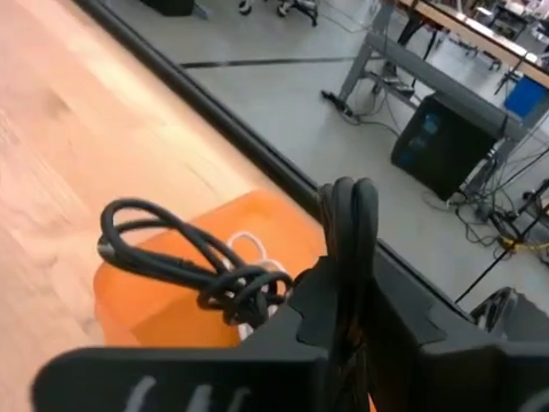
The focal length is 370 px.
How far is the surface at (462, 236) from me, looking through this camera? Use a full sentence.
The estimated depth of the surface at (462, 236) from the camera is 2.14 m.
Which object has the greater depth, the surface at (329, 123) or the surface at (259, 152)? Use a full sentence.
In this photo, of the surface at (329, 123) and the surface at (259, 152), the more distant one is the surface at (329, 123).
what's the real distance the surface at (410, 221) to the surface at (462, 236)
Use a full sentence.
The straight-line distance between the surface at (410, 221) and the surface at (462, 236) is 0.38 m.
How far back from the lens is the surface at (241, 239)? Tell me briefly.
The surface at (241, 239) is at a depth of 0.25 m.
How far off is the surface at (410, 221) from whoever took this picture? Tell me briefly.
The depth of the surface at (410, 221) is 2.06 m.
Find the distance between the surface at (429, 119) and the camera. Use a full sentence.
From where the picture was taken, the surface at (429, 119) is about 2.25 m away.
